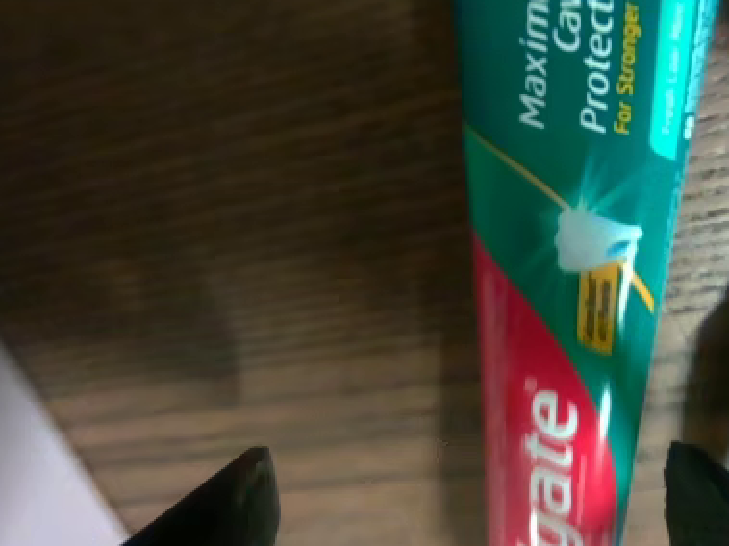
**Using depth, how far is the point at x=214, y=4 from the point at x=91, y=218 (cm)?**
Around 4.2 centimetres

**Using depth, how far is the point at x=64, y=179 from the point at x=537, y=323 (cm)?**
Around 7.8 centimetres

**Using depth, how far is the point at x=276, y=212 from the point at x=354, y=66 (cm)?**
Around 2.6 centimetres

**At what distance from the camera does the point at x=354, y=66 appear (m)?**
Around 0.088 metres

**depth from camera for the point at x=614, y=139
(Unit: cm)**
Around 7.0 centimetres

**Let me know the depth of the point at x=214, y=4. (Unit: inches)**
Around 3.5 inches

